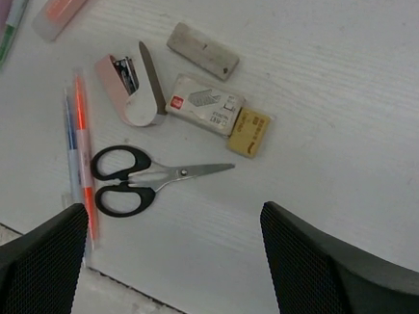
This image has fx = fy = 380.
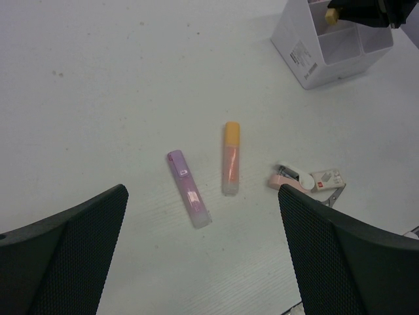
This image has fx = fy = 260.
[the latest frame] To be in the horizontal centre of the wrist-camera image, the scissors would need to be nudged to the left.
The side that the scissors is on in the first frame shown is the left.
